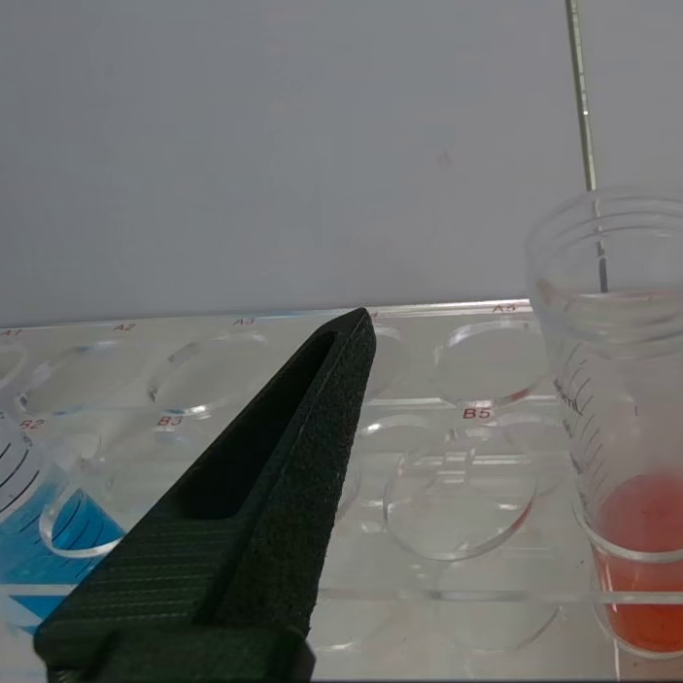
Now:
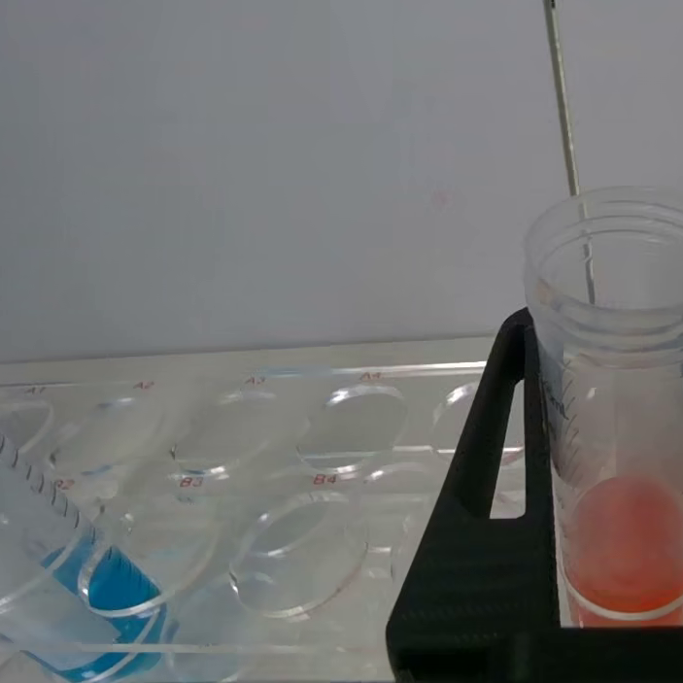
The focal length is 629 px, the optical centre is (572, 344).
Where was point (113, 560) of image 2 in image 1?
[78, 502]
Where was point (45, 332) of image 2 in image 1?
[17, 270]
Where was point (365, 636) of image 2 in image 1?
[360, 586]
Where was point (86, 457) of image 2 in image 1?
[61, 399]
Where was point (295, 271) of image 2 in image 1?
[287, 204]
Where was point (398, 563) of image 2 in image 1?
[396, 510]
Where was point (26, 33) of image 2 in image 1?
out of view
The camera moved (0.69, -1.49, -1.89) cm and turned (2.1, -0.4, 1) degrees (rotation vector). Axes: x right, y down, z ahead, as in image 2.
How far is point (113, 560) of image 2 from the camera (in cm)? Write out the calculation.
In image 1: (78, 502)
Lens distortion: too large to triangulate
Depth ≈ 17.5 cm
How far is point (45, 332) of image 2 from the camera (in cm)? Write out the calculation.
In image 1: (17, 270)
Lens distortion: too large to triangulate
Depth ≈ 33.9 cm
